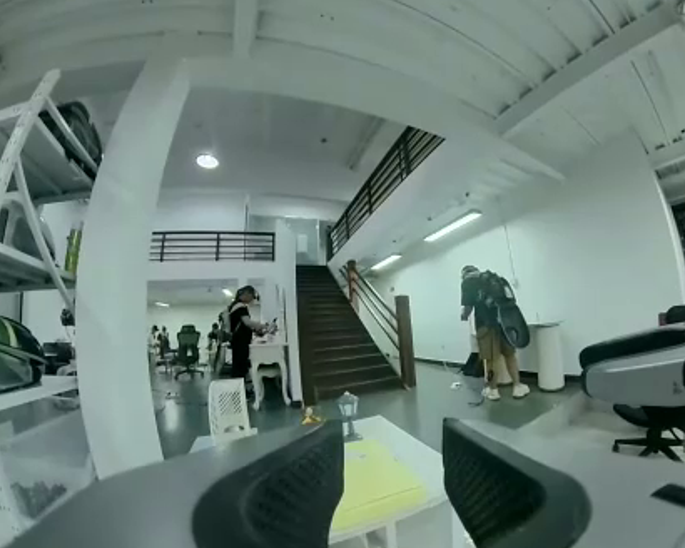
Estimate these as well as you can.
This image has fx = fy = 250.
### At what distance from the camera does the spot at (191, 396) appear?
339.3 cm or so.

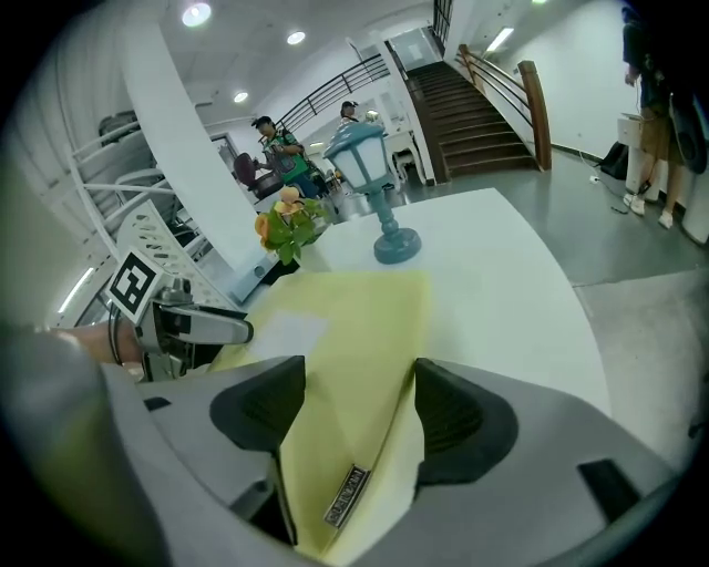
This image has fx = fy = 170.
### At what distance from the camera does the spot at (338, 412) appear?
8.7 cm or so.

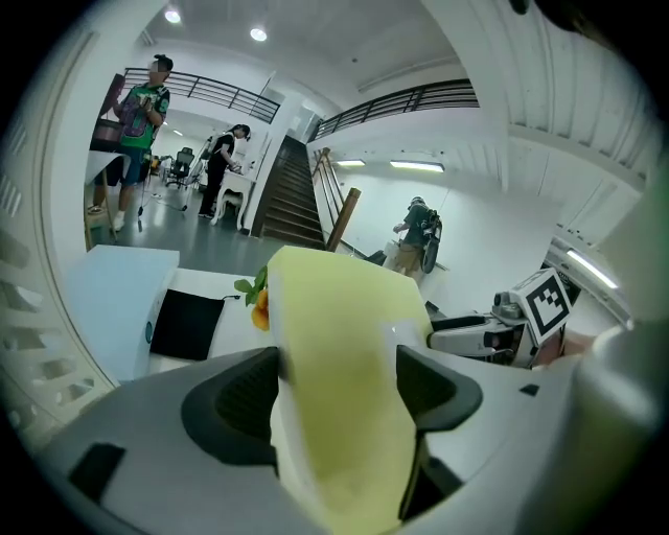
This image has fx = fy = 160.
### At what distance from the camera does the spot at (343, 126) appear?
333.4 cm or so.

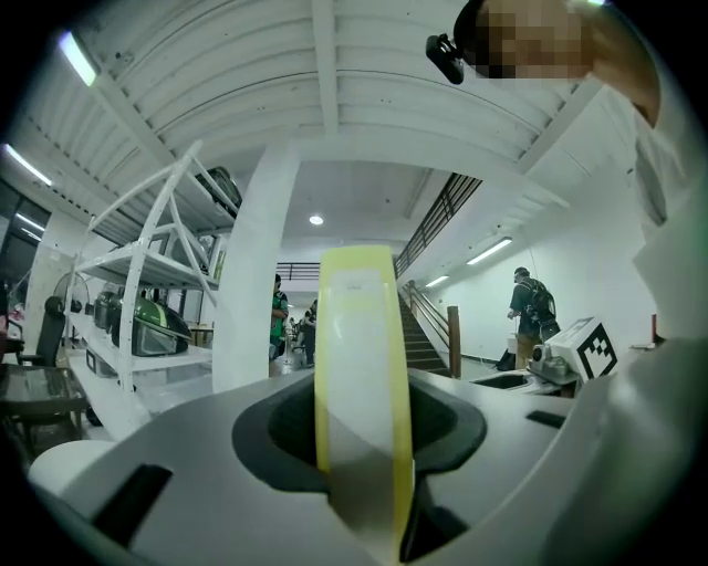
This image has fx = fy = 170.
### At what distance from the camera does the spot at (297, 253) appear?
718.7 cm or so.

